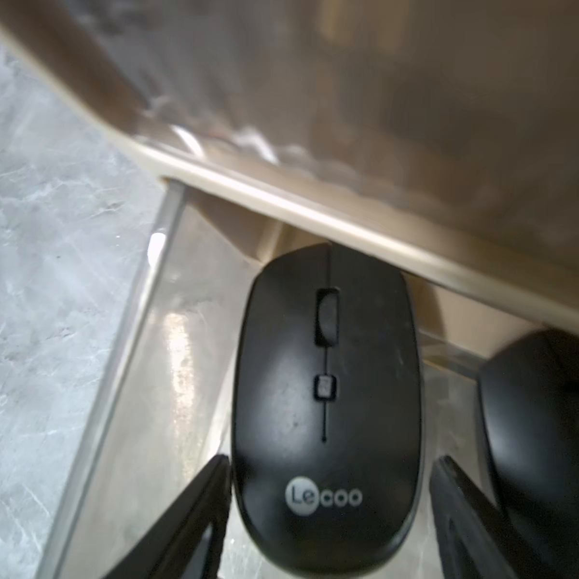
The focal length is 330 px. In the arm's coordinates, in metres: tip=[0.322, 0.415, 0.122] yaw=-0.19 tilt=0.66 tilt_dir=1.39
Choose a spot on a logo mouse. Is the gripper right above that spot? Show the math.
Logo mouse: at (327, 411)
Going straight down, the gripper lands at: (332, 473)
Offset right in the image ≈ -0.001 m
Offset up in the image ≈ 0.017 m
Image right, in the arm's axes = (cos(yaw), sin(yaw)) = (cos(-0.19), sin(-0.19)) = (0.982, -0.189)
Image up, in the arm's axes = (-sin(yaw), cos(yaw)) = (0.189, 0.982)
Move = offset right · image right + offset up · image up = -0.001 · (0.982, -0.189) + 0.017 · (0.189, 0.982) = (0.002, 0.017) m
New position = tip + move = (0.322, 0.415) + (0.002, 0.017) = (0.324, 0.432) m
Distance to move = √(0.002² + 0.017²) = 0.017 m
Lined up (within 0.02 m)? 0.017 < 0.02, so yes
